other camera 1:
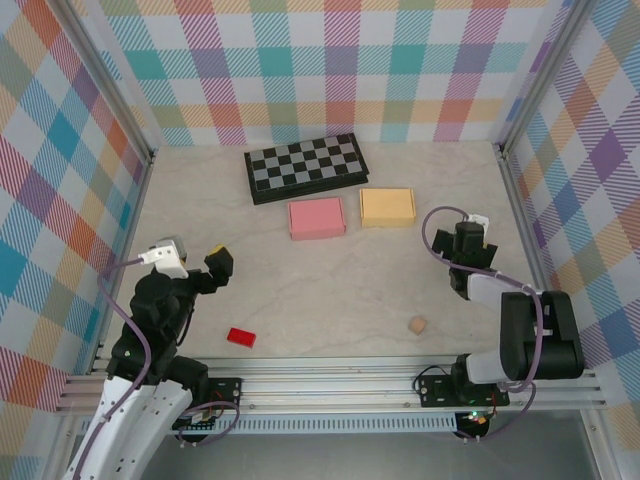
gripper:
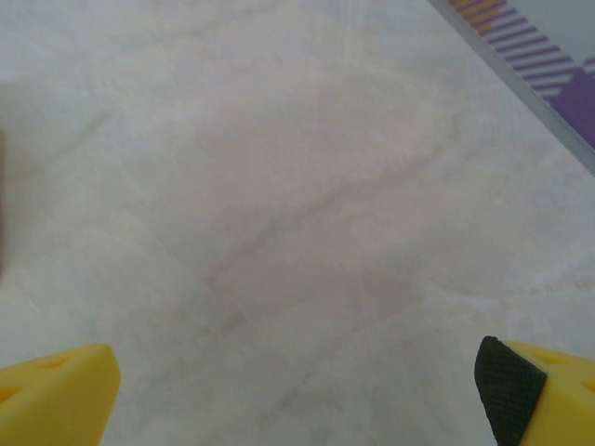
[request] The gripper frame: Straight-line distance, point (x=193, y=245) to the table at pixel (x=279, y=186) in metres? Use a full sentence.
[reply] The straight-line distance between point (x=193, y=245) and the table at pixel (x=279, y=186) is 0.053 metres.
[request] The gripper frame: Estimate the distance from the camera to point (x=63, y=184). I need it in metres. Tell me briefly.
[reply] Point (x=63, y=184) appears at a camera distance of 0.192 metres.
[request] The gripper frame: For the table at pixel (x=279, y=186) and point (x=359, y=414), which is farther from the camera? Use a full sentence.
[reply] As for the table at pixel (x=279, y=186) and point (x=359, y=414), the farther away is the table at pixel (x=279, y=186).
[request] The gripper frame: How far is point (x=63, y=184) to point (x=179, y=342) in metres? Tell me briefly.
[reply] The estimated distance from point (x=179, y=342) to point (x=63, y=184) is 0.109 metres.
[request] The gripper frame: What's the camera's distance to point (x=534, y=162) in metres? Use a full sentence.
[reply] The estimated depth of point (x=534, y=162) from the camera is 0.200 metres.
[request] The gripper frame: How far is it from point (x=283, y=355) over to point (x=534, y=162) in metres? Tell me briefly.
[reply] The distance separating point (x=283, y=355) and point (x=534, y=162) is roughly 0.170 metres.
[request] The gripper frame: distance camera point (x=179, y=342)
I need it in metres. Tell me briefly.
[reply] In camera coordinates, point (x=179, y=342) has a depth of 0.154 metres.
